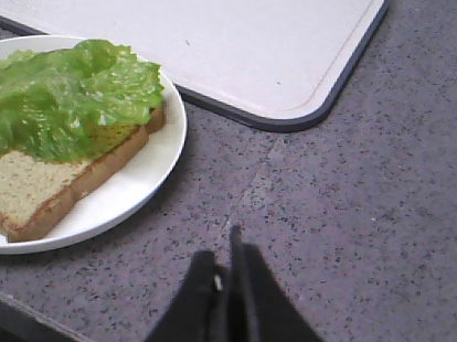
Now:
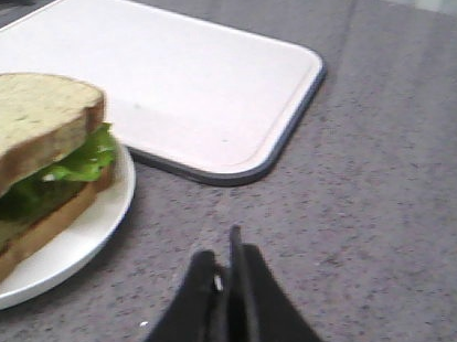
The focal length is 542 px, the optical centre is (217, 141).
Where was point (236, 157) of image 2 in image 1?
[291, 101]
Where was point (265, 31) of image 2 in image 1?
out of view
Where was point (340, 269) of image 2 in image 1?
[397, 226]
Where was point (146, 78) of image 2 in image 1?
[197, 11]
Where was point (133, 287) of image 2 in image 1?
[187, 232]
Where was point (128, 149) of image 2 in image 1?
[178, 89]
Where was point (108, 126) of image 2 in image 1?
[157, 66]
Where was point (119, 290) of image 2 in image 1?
[174, 234]
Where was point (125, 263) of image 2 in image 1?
[179, 207]
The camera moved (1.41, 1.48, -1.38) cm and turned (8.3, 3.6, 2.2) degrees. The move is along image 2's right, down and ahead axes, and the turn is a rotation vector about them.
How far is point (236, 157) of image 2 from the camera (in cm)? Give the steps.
In image 1: (291, 101)
Lens distortion: small
Corrected for the turn = (291, 101) rotated by (-8.3, -3.6, -2.2) degrees = (256, 178)
Disparity in y = 178 - 157 = 21 px
Pixels from centre = 178 - 141 = 37 px
Depth = (focal length · move down - pixels from centre · move ahead) / disparity = (542 · 1.48 - 37 · (-1.38)) / 21 = (802.16 - (-51.06)) / 21 = 853.22 / 21 = 40.6 cm
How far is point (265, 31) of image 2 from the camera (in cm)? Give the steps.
In image 1: out of view, so can't triangulate
Estimated depth ≈ 60.3 cm
